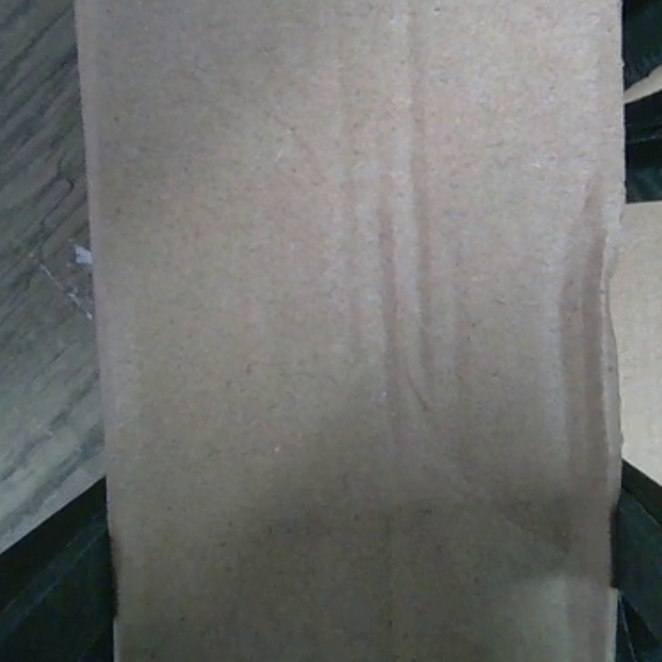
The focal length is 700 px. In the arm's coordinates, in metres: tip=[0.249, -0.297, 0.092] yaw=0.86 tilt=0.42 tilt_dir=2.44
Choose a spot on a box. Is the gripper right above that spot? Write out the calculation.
Box: at (348, 16)
Where the gripper would land: (373, 497)
Offset right in the image ≈ -0.002 m
Offset up in the image ≈ 0.058 m
Image right, in the arm's axes = (cos(yaw), sin(yaw)) = (cos(0.86), sin(0.86)) = (0.652, 0.758)
Image up, in the arm's axes = (-sin(yaw), cos(yaw)) = (-0.758, 0.652)
Move = offset right * image right + offset up * image up = -0.002 * (0.652, 0.758) + 0.058 * (-0.758, 0.652) = (-0.045, 0.036) m
Goal = tip + move = (0.249, -0.297) + (-0.045, 0.036) = (0.204, -0.261) m
Distance to move = sqrt((-0.045)^2 + 0.036^2) = 0.058 m
Lined up (within 0.02 m)? 0.058 >= 0.02, so no
